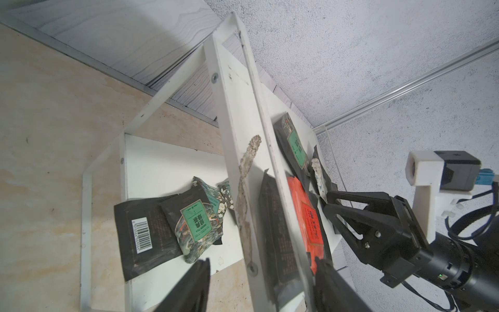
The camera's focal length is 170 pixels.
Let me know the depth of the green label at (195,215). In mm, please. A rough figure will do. 256 mm.
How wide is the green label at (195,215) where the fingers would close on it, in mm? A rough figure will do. 32 mm.
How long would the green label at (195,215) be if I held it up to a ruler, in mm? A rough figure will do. 48 mm.
